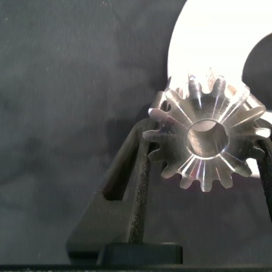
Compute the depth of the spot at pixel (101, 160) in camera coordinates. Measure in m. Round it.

0.18 meters.

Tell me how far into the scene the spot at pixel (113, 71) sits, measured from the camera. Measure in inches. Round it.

6 inches.

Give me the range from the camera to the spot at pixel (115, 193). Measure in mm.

85 millimeters.

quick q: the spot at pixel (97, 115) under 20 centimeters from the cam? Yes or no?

Yes.

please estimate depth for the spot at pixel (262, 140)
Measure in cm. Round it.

9 centimeters.

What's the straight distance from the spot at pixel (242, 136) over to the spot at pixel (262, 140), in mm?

10 millimeters.

